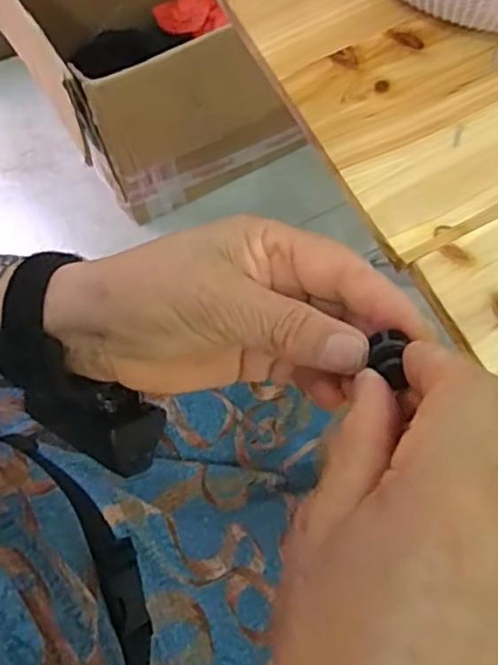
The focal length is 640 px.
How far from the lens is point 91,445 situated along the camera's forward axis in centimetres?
30.8

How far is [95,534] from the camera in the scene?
381 millimetres

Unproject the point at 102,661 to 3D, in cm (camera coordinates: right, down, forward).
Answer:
(-7.2, 16.5, 33.9)

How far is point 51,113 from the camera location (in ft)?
4.453

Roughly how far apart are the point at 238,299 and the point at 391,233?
14.0 centimetres

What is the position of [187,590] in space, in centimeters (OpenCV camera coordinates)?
(-3.9, 17.3, 44.5)

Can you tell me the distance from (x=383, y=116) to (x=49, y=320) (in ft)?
0.736

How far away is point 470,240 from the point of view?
0.337 m

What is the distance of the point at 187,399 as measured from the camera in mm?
541

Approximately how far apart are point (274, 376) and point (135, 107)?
705 millimetres

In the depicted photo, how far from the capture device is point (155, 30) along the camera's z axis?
124.1 centimetres

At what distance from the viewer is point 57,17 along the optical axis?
3.932 ft

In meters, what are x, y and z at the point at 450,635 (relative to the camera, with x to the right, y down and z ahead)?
(0.046, 0.068, 0.144)

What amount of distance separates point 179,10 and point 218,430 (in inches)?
38.92

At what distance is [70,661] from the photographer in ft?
1.037

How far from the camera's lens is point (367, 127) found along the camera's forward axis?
0.363 meters

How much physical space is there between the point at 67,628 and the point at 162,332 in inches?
7.07
